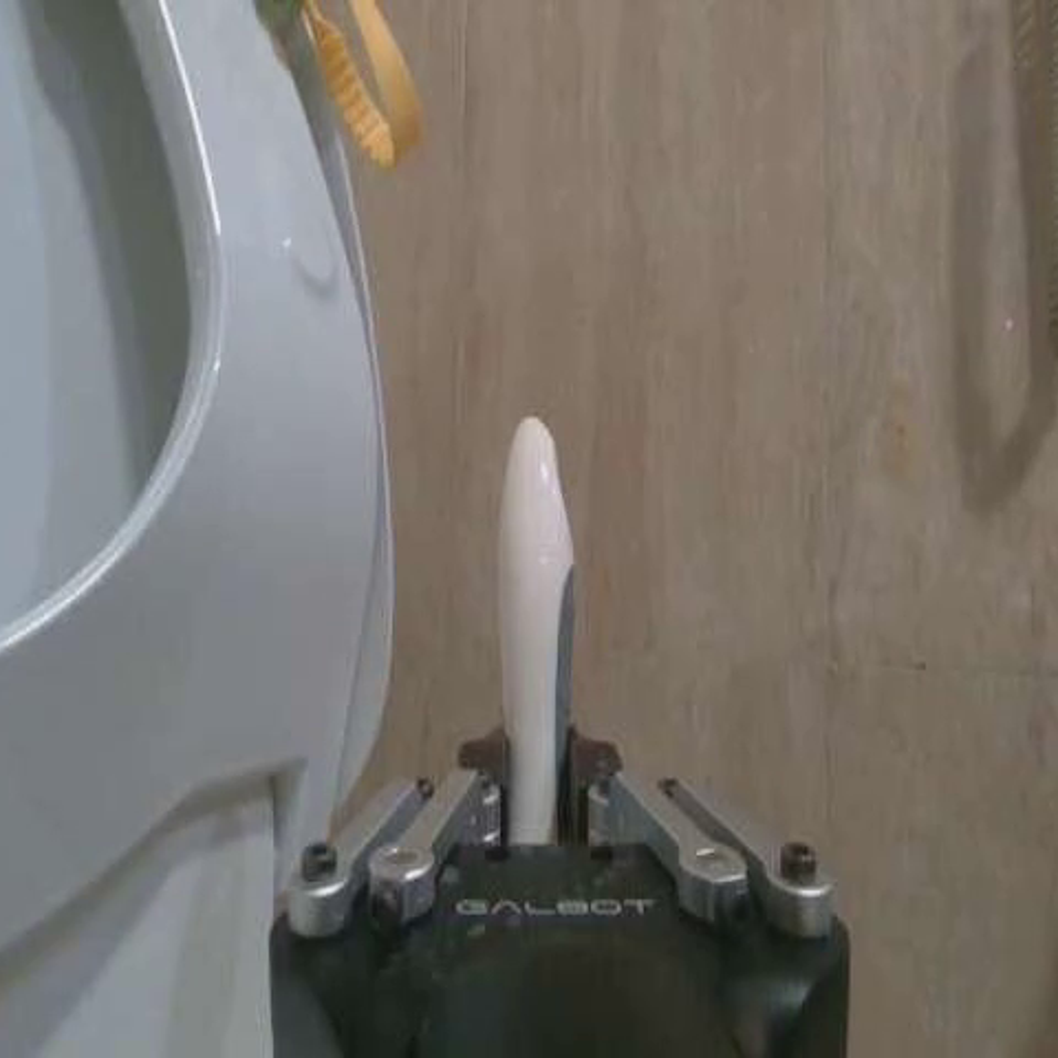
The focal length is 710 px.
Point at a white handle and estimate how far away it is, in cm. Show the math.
Position in the image: (536, 629)
Edges: (499, 631), (571, 631)
Size in the image = 571 - 499 = 72 px
Physical size ≈ 2.0 cm
Depth = focal length * physical size / size in the image = 710 * 2.0 / 72 = 19.7 cm
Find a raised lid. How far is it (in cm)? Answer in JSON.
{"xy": [62, 441], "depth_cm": 24.9}
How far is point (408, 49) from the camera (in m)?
0.70
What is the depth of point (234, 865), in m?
0.26
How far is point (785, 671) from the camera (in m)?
0.52
